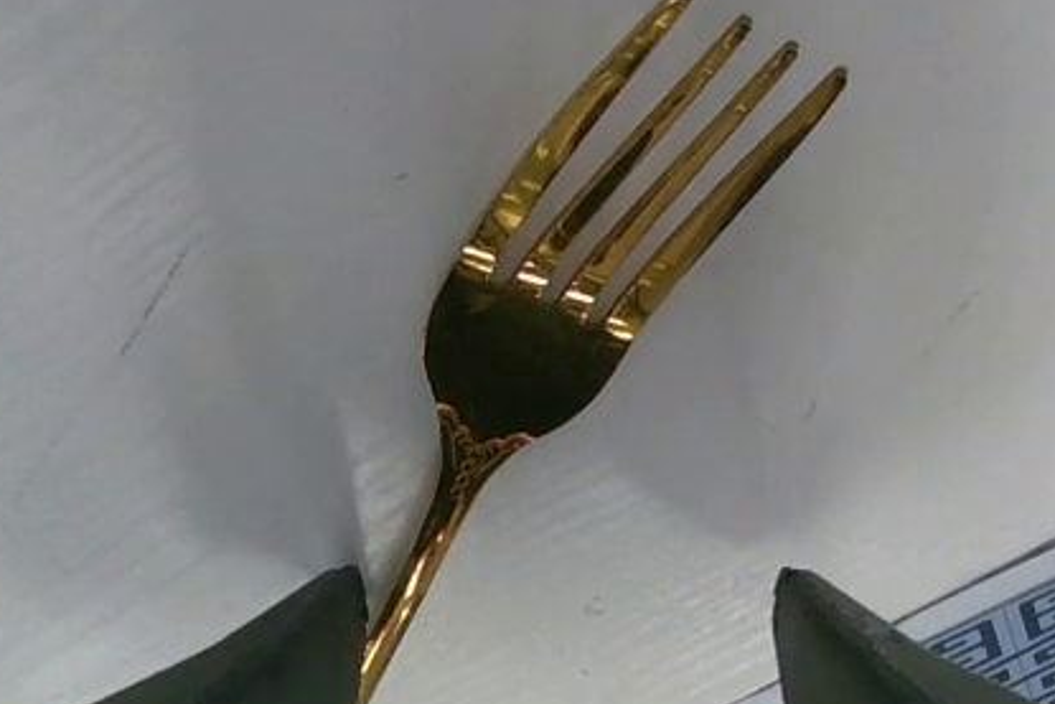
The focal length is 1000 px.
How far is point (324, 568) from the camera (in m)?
0.15
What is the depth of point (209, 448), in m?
0.14
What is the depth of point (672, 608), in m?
0.16
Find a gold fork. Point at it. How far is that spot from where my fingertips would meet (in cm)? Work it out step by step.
Where the fingertips would meet: at (567, 588), depth ≈ 14.9 cm
Gold fork: at (524, 349), depth ≈ 13.4 cm
Forward = object depth − fingertip depth = 13.4 − 14.9 = -1.5 cm
Right of the fingertips ≈ -0.6 cm
Down from the fingertips ≈ -3.4 cm
Straight-line distance = √(forward² + right² + down²) = √((-1.5)² + (-0.6)² + (-3.4)²) = 3.8 cm
